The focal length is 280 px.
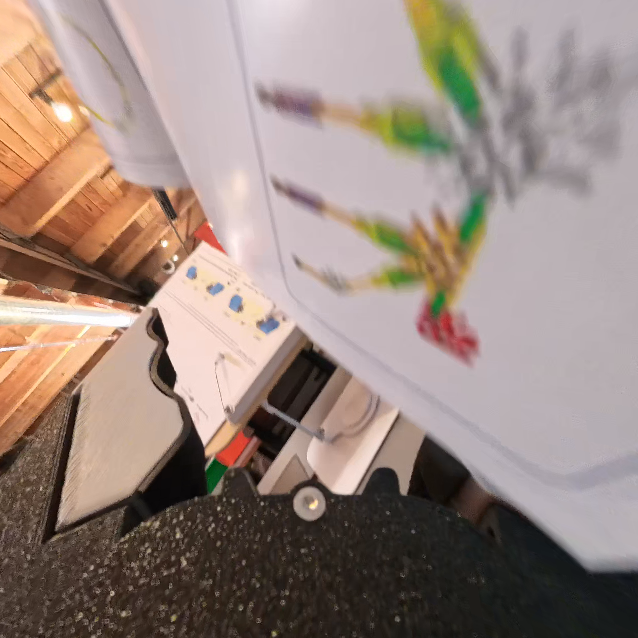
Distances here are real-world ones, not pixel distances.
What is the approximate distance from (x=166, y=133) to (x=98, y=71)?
0.03 m

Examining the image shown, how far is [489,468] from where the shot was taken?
5.2cm

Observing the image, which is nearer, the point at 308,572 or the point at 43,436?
the point at 308,572

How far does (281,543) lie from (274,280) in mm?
58

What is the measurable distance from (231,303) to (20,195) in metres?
3.63

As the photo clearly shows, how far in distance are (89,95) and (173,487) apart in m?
0.15

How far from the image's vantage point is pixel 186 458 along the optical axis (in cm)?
6.5

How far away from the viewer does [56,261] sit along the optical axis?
3.05 meters

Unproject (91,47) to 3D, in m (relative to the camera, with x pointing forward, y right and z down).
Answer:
(0.096, -0.077, -0.092)

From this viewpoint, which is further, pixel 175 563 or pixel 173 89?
pixel 173 89

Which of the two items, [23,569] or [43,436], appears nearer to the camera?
[23,569]

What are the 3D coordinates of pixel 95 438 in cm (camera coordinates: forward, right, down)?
(6.5, -5.3, 2.9)

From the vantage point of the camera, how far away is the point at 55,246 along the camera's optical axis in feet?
11.50

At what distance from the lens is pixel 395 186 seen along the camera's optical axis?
0.129 feet

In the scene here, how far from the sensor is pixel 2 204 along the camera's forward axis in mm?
2553

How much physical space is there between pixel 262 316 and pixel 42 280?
157.93 inches

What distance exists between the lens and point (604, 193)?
0.03 meters

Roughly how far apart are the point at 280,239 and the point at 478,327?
0.04 m

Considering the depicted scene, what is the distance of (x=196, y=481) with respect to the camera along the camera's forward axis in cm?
7.1

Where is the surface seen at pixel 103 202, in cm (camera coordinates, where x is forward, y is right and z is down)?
(371.2, -287.1, -153.7)

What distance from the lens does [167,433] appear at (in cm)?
6.7
